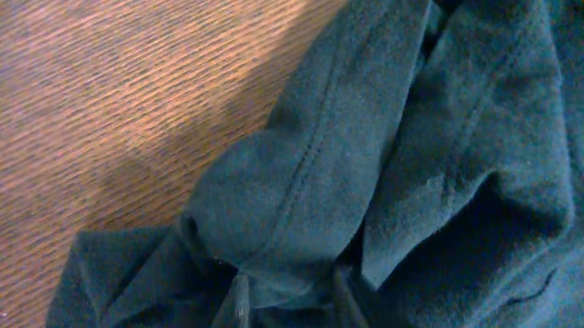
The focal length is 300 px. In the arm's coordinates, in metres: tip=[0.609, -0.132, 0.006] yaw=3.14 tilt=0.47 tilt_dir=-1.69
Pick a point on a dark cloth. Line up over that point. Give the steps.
Dark cloth: at (301, 182)
Going straight down, the gripper lands at: (290, 269)
Gap right in the picture ~ 0.002 m
Gap up in the picture ~ 0.029 m
Picture right, in the arm's axes = (cos(yaw), sin(yaw)) = (cos(3.14), sin(3.14)) = (-1.000, 0.002)
Picture up, in the arm's axes = (-sin(yaw), cos(yaw)) = (-0.002, -1.000)
Move = gap right * picture right + gap up * picture up = 0.002 * (-1.000, 0.002) + 0.029 * (-0.002, -1.000) = (-0.002, -0.029) m
Target = tip + move = (0.609, -0.132) + (-0.002, -0.029) = (0.607, -0.161) m
Distance to move = sqrt((-0.002)**2 + (-0.029)**2) = 0.029 m
Lined up already (within 0.02 m)? 0.029 >= 0.02, so no
